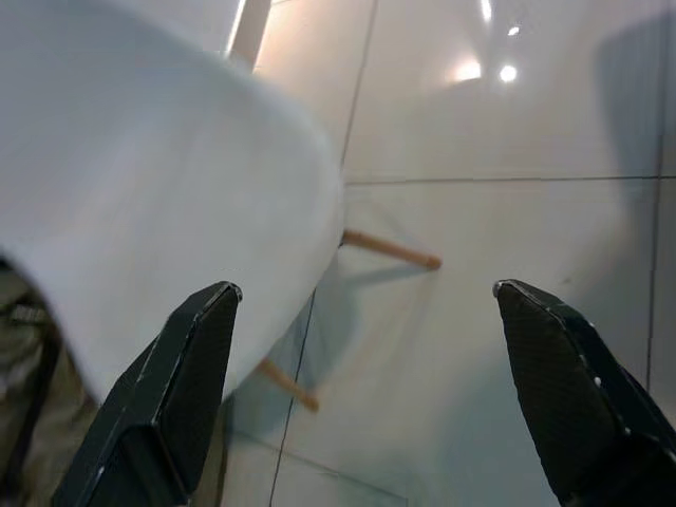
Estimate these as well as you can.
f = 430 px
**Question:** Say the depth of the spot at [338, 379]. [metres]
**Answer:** 0.82

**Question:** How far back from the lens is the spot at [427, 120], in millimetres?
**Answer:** 912

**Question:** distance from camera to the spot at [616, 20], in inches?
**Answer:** 32

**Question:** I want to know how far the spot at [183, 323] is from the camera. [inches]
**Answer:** 3

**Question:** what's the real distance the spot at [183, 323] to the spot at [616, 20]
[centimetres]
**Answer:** 102

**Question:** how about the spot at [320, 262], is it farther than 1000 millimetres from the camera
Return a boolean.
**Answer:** false

